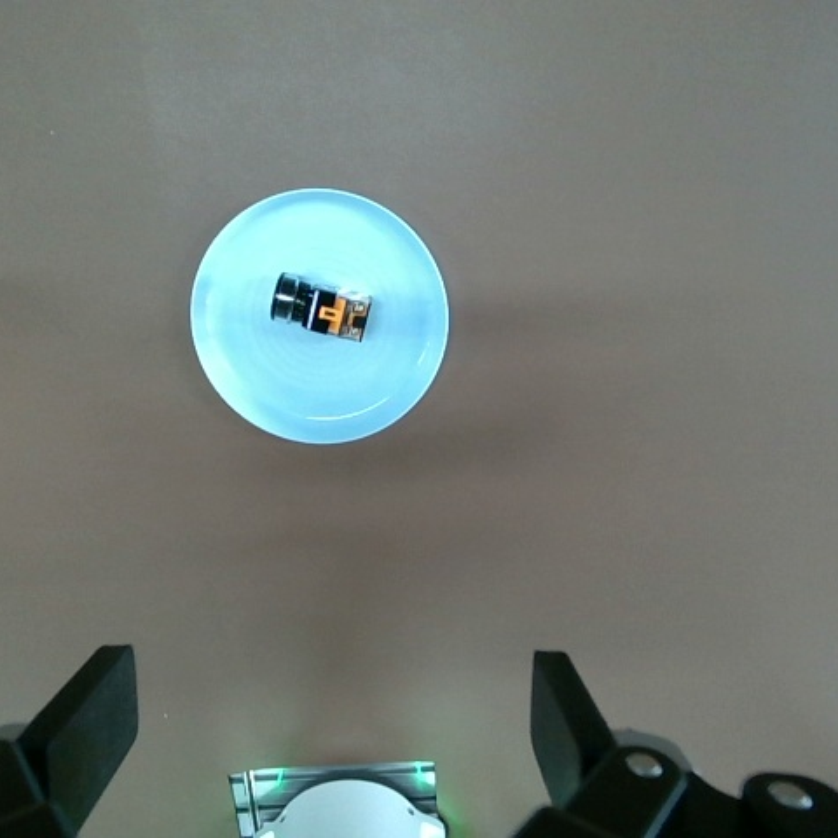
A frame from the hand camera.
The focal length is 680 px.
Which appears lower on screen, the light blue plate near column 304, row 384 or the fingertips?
The fingertips are lower in the shot.
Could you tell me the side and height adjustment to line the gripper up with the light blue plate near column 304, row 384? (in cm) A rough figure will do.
You point straight at the light blue plate after moving 5 centimeters left and 5 centimeters up.
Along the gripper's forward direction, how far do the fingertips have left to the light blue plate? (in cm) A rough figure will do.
The gripper's remaining advance to be level with the light blue plate is 36 centimeters.
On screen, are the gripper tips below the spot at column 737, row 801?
No.
